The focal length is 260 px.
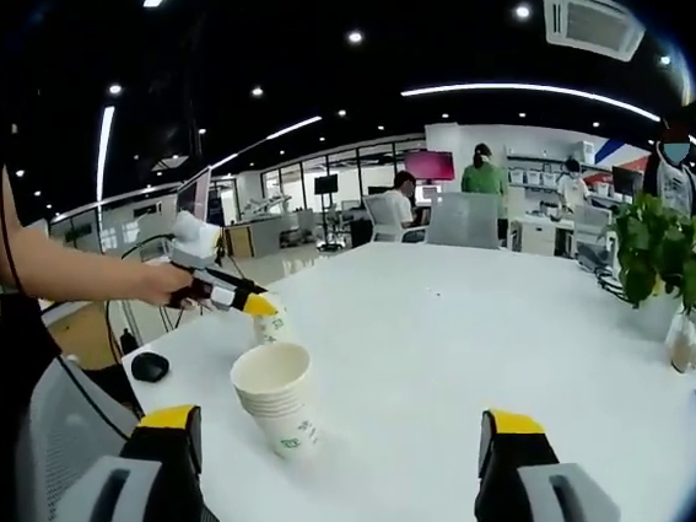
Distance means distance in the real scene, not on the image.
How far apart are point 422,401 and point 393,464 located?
100mm

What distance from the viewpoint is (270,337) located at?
358mm

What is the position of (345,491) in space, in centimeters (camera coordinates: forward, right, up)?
(16.2, 0.0, -20.3)

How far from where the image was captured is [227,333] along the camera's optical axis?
1.640ft

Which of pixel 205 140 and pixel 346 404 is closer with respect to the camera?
pixel 346 404

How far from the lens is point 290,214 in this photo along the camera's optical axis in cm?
523.1

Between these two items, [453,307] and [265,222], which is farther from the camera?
[265,222]

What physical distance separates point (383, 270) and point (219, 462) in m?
0.717

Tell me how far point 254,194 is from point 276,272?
8.097ft

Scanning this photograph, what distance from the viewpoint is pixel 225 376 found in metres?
0.346

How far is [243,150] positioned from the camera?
486.2 cm

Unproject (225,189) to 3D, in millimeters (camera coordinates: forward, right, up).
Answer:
(5014, -2619, 1591)

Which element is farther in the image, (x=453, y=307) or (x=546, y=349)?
(x=453, y=307)

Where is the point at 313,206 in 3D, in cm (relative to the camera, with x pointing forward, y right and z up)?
(551.6, -73.6, 117.9)

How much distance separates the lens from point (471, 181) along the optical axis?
2.167m

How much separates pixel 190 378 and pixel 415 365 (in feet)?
1.184

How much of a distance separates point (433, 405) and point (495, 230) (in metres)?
1.403

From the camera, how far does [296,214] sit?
17.316 ft

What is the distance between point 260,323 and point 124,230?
593.6 centimetres

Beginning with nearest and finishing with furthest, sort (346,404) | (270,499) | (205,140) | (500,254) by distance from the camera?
(270,499) < (346,404) < (500,254) < (205,140)

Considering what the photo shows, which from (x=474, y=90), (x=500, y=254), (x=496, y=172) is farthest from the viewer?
(x=474, y=90)

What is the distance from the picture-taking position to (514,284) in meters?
0.605

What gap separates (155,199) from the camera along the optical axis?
449.6 cm
